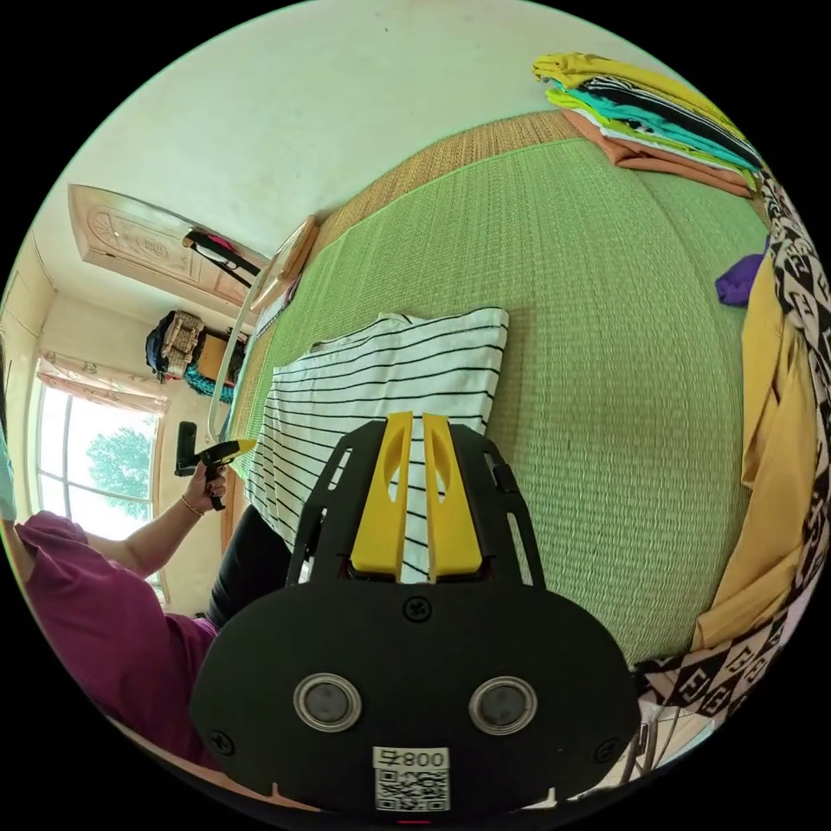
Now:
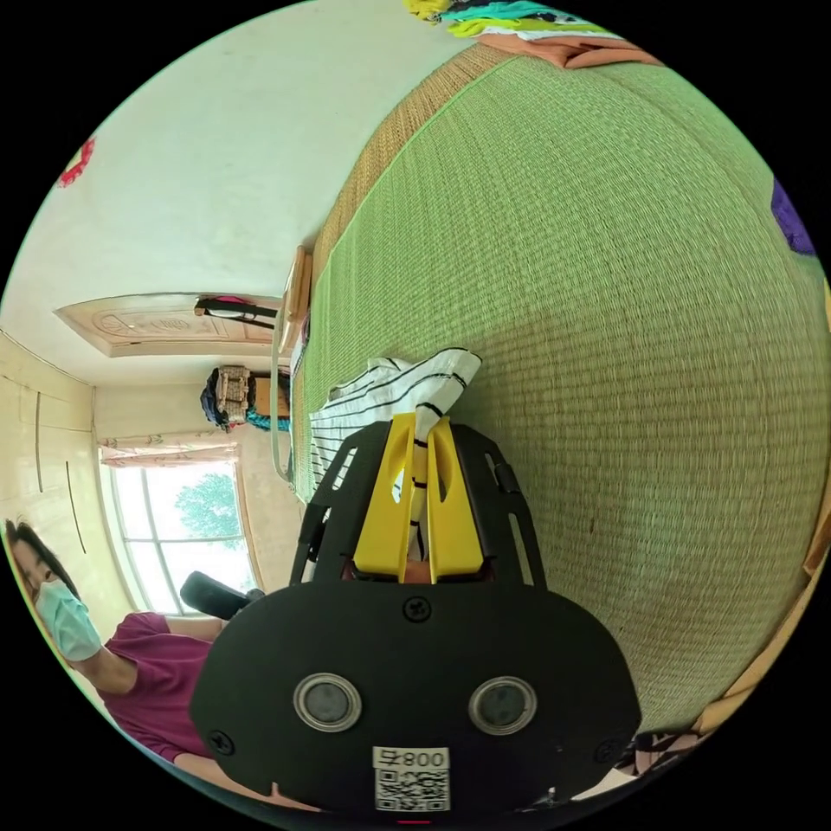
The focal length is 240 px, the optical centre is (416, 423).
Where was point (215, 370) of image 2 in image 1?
[172, 313]
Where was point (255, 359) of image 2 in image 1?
[214, 315]
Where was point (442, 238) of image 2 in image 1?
[476, 246]
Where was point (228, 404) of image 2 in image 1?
[173, 352]
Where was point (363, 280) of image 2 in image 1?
[383, 258]
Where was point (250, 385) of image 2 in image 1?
[199, 340]
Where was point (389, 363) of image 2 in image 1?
[401, 318]
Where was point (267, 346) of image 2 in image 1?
[230, 305]
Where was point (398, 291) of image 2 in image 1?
[422, 273]
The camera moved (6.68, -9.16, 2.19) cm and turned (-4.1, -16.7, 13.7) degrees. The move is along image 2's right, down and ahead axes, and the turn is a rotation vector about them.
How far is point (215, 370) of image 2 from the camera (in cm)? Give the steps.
Same point in image 1: (172, 313)
Lens distortion: too large to triangulate
Depth by eye ≈ 191.7 cm
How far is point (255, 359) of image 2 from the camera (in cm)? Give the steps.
Same point in image 1: (214, 315)
Lens distortion: too large to triangulate
Depth by eye ≈ 206.3 cm
